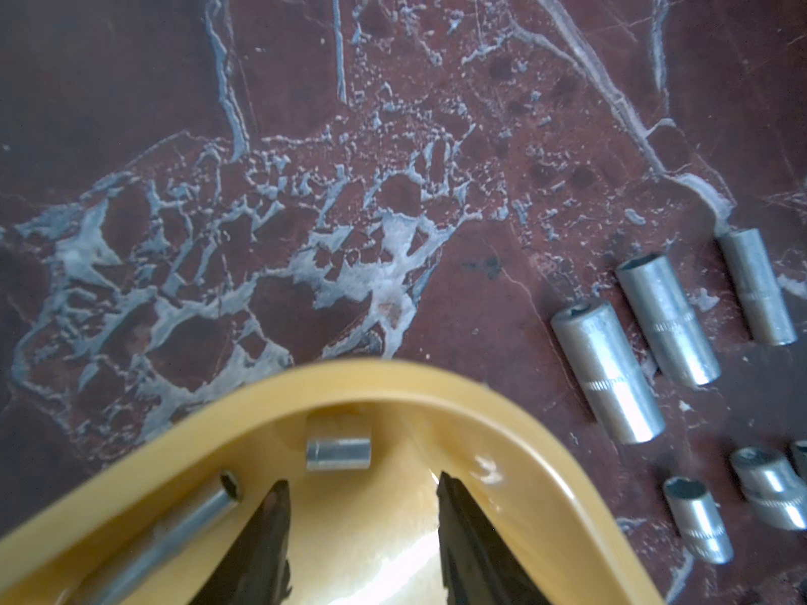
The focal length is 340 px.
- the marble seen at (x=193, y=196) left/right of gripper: left
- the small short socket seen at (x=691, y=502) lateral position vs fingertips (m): 0.121 to the right
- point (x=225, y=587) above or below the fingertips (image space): below
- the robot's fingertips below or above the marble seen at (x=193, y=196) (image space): below
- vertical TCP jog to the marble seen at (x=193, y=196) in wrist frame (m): 0.066 up
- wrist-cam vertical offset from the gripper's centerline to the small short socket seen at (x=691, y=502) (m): 0.032 down
